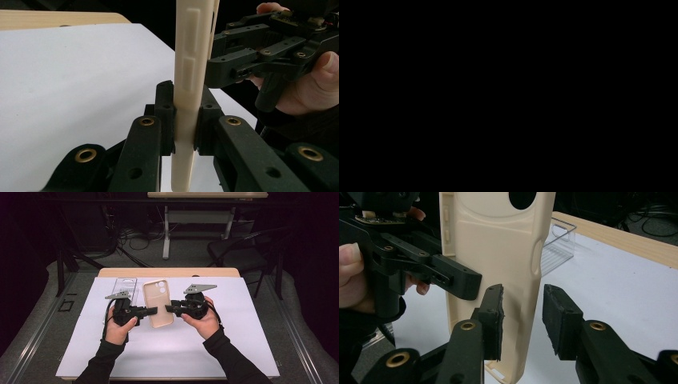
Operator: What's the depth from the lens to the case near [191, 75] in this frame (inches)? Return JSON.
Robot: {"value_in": 3}
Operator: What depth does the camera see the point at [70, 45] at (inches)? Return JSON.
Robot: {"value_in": 14}
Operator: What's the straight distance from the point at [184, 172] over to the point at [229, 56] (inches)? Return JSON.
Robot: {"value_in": 3}
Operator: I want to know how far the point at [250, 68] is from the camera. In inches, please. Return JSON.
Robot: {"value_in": 5}
